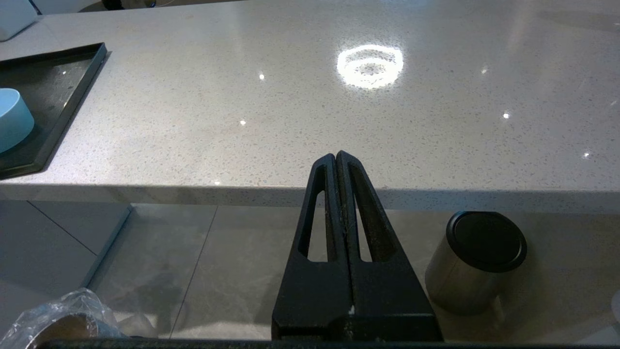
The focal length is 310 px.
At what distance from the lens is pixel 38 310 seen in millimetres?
792

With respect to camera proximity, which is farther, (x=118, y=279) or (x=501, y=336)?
(x=118, y=279)

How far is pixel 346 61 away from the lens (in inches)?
19.94

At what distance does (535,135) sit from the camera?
1.170 ft

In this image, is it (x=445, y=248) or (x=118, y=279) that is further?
(x=118, y=279)

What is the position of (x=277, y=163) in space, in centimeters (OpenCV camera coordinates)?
(-4.1, -1.7, 36.5)

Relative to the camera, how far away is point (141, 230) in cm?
131.2

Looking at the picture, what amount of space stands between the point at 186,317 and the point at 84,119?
2.696ft

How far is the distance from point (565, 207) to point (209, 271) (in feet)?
3.66

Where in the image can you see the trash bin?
[58, 324]

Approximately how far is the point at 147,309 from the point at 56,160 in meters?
0.87

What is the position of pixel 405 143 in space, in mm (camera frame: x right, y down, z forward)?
(109, -41, 367)

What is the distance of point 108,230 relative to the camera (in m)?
1.18

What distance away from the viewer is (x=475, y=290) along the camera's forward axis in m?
0.87

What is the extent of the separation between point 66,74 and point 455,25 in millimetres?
717

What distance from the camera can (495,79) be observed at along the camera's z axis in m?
0.43

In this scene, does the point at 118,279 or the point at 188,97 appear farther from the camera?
the point at 118,279

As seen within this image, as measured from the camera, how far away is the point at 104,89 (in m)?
0.53
